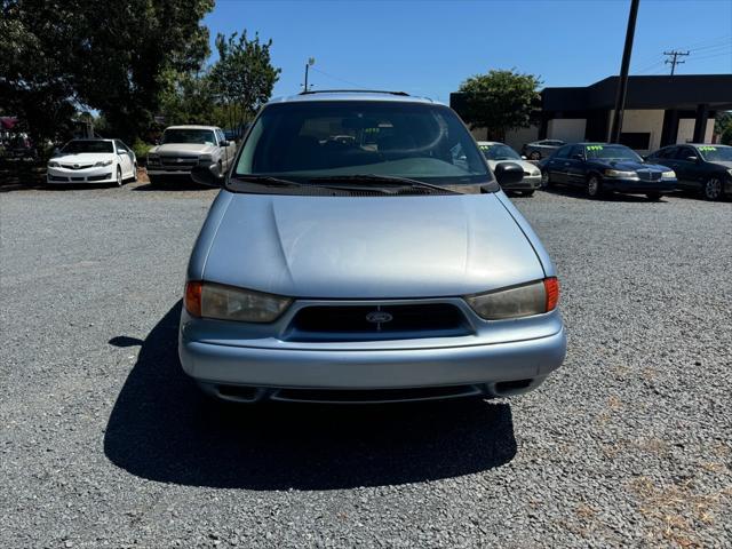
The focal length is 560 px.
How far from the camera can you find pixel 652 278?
6344mm

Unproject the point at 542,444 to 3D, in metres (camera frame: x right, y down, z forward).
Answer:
(0.92, 0.89, 2.93)

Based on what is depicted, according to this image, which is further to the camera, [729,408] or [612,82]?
[612,82]

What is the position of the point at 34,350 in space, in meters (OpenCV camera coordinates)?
(-2.40, 0.55, 4.07)

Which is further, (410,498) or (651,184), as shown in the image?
(651,184)

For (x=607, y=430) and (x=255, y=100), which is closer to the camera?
(x=607, y=430)

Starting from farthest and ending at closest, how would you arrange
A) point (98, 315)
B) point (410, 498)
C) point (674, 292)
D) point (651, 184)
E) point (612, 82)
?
point (612, 82), point (651, 184), point (674, 292), point (98, 315), point (410, 498)

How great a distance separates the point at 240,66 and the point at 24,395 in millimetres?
32790

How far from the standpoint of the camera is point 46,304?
16.9ft

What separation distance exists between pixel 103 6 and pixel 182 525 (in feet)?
57.7

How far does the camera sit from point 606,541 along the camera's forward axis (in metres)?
2.23

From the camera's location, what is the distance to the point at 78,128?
69.5ft

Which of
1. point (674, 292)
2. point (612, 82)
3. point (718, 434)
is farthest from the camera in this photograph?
point (612, 82)

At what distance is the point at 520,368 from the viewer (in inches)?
100

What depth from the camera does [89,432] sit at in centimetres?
297

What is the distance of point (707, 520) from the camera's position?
7.69ft

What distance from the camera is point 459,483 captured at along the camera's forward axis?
2.61m

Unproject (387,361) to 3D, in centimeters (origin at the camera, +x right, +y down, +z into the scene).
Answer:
(9, 38, 241)

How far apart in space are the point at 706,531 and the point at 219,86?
35.8 meters

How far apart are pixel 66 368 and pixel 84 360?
0.15 meters

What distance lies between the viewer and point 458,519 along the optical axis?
7.72 feet

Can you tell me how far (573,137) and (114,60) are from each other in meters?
34.4

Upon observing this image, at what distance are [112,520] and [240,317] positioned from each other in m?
0.98
